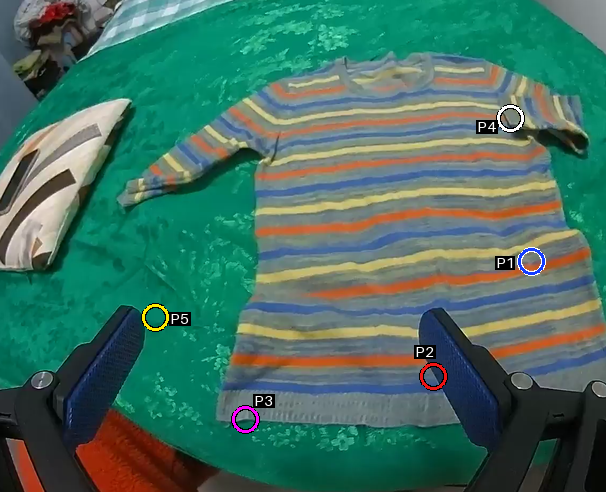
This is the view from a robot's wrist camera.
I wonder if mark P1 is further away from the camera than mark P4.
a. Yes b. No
b. No
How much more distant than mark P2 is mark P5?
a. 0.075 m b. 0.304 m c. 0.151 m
a. 0.075 m
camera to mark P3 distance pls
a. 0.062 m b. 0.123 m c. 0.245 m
c. 0.245 m
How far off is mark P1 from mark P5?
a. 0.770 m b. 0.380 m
b. 0.380 m
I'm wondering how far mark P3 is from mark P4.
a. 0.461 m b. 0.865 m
a. 0.461 m
